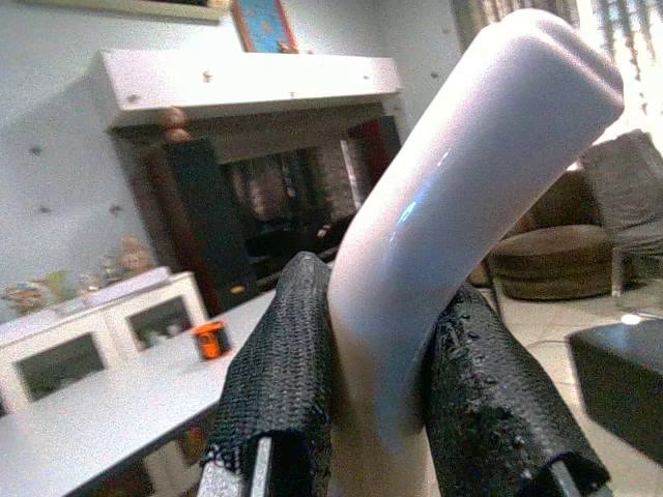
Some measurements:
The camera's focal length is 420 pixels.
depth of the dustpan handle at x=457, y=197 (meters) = 0.07
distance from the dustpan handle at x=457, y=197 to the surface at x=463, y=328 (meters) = 0.02
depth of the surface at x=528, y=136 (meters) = 0.06
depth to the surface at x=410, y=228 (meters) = 0.07
